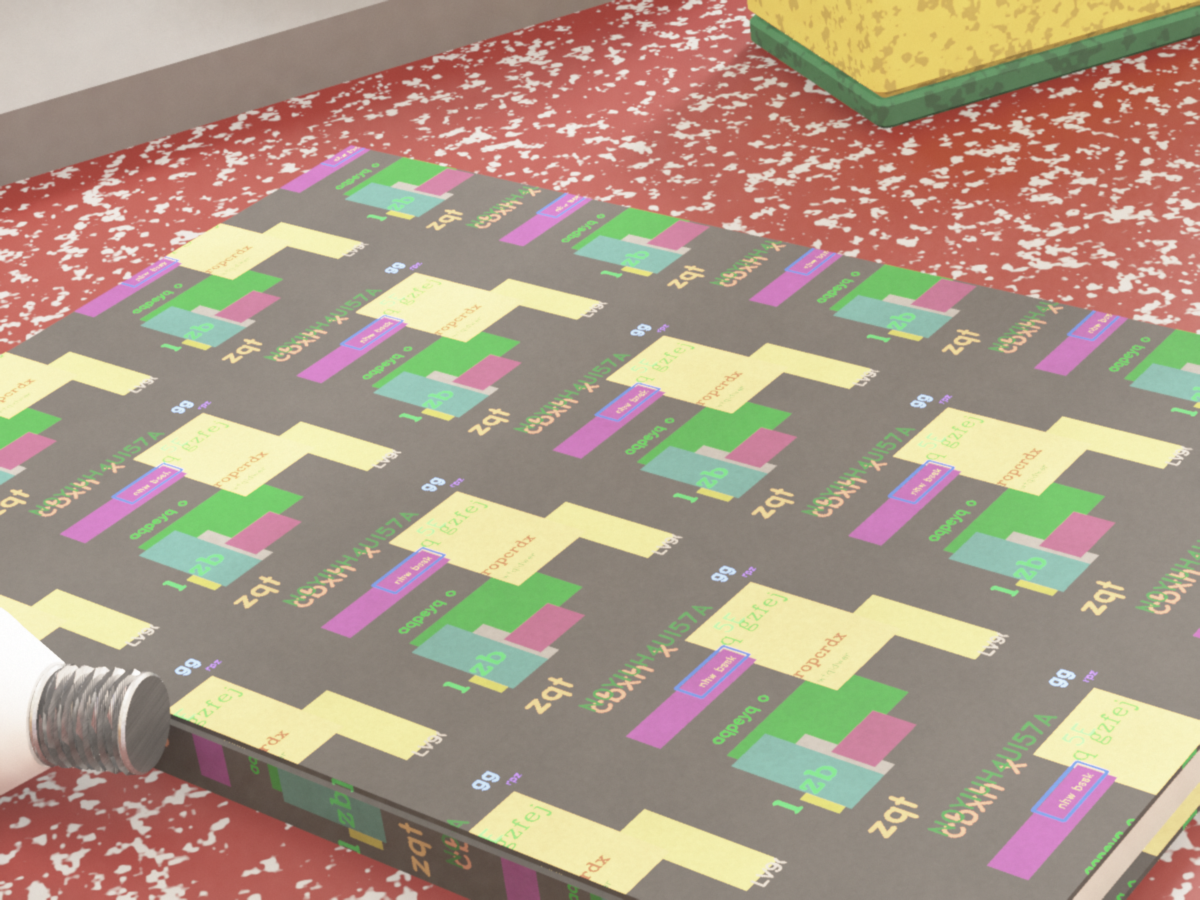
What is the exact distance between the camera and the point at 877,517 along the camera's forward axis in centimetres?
39.3

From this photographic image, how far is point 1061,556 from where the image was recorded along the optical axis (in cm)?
37.9

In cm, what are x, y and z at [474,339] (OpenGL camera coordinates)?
(-2.1, 1.8, -45.3)

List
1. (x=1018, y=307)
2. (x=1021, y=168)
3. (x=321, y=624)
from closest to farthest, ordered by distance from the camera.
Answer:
(x=321, y=624), (x=1018, y=307), (x=1021, y=168)

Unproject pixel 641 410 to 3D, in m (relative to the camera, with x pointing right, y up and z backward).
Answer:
(0.006, 0.006, -0.427)

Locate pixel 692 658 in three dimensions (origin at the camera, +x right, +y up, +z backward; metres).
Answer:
(0.012, -0.028, -0.368)

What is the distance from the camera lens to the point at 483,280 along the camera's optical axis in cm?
47.1

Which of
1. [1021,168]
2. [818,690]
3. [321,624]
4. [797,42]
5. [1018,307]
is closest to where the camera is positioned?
[818,690]

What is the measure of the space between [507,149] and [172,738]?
20.1cm

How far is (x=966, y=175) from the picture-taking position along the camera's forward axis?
509mm

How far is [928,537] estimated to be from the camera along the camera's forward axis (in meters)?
0.387

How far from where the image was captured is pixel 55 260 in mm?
522

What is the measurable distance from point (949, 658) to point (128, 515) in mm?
131

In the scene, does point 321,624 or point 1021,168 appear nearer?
point 321,624

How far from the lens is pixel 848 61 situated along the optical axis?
20.99 inches

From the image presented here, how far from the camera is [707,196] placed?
0.514m

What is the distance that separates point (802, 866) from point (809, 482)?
0.087m

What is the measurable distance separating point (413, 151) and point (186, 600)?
174 mm

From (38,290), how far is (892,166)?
0.526 feet

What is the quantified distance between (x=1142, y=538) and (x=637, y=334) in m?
0.101

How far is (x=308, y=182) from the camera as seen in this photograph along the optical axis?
514 mm

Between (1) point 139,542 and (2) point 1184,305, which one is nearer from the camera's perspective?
(1) point 139,542

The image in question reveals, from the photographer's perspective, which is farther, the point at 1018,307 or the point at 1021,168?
the point at 1021,168
